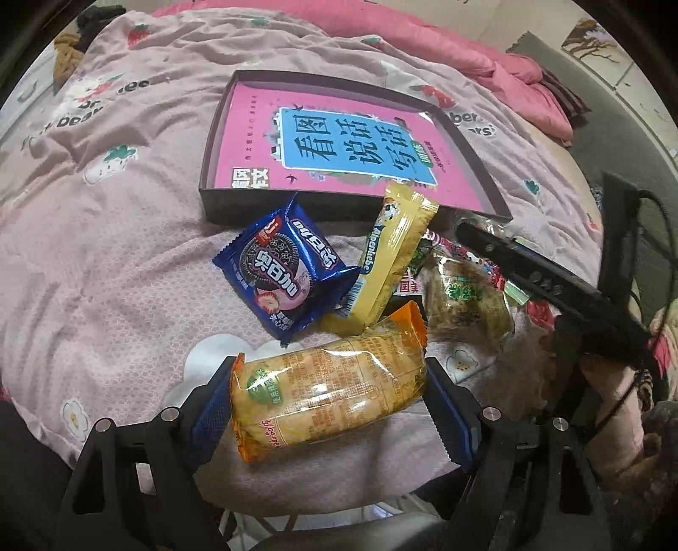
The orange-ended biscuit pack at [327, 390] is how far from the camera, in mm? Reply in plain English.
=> The z-distance from the camera to the orange-ended biscuit pack at [327, 390] is 96 millimeters.
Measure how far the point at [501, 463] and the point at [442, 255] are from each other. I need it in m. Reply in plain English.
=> Taking depth into account, the point at [501, 463] and the point at [442, 255] are 0.168 meters apart.
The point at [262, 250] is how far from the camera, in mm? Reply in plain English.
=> The range from the camera to the point at [262, 250] is 145 millimeters.
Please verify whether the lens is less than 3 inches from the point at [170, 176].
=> no
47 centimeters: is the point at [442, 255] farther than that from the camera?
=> no
